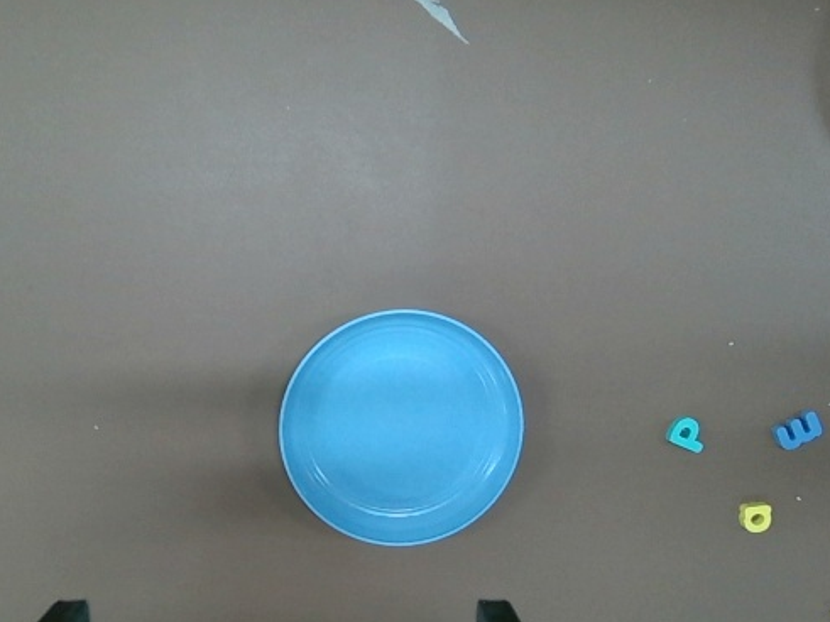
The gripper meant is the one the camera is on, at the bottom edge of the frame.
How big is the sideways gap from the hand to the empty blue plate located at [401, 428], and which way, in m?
0.072 m right.
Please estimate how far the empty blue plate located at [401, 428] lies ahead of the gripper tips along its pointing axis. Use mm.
About 380 mm.
